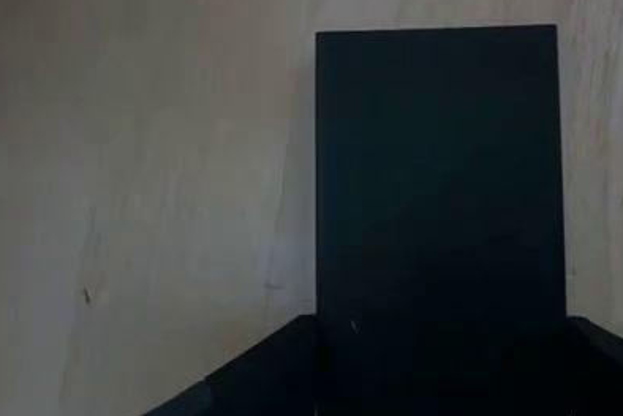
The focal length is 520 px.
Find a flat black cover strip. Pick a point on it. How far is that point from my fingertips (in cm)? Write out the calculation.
Where the fingertips would meet: at (439, 341), depth ≈ 10.9 cm
Flat black cover strip: at (435, 174), depth ≈ 9.5 cm
Forward = object depth - fingertip depth = 9.5 - 10.9 = -1.4 cm
Right of the fingertips ≈ -0.2 cm
Down from the fingertips ≈ -3.3 cm
Straight-line distance = √(forward² + right² + down²) = √((-1.4)² + (-0.2)² + (-3.3)²) = 3.6 cm
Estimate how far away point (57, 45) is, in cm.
10.1
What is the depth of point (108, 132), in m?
0.101
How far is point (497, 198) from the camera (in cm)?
9.5
